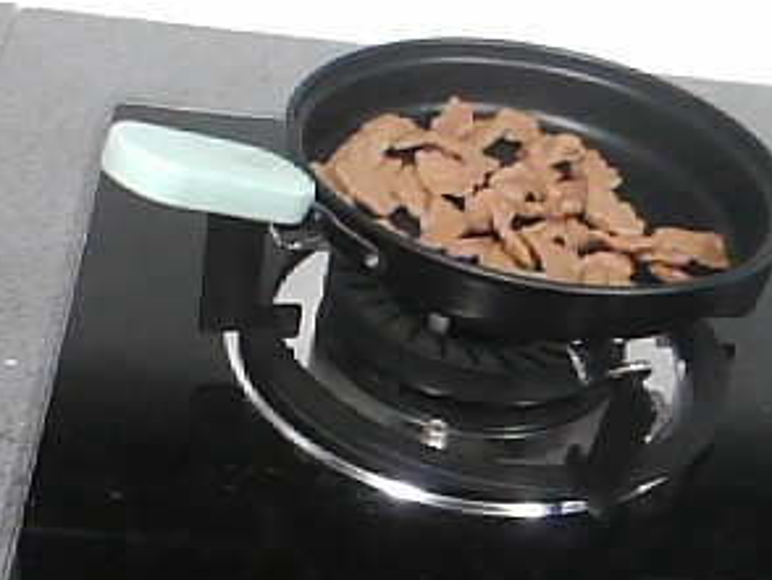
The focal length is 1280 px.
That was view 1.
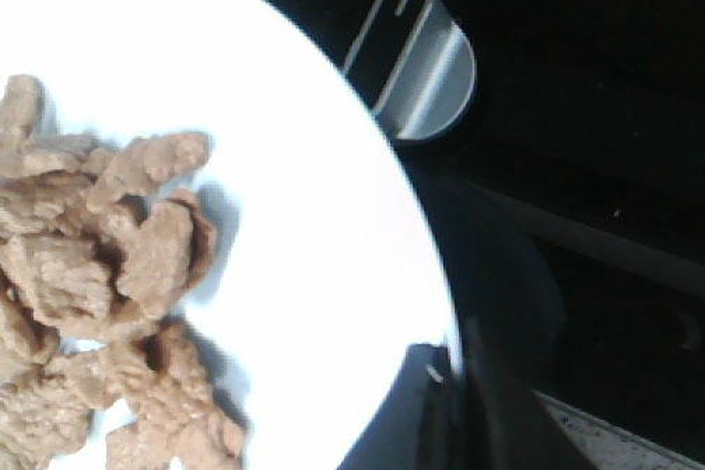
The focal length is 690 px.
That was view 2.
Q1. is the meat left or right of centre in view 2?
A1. left

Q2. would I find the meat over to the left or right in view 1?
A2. right

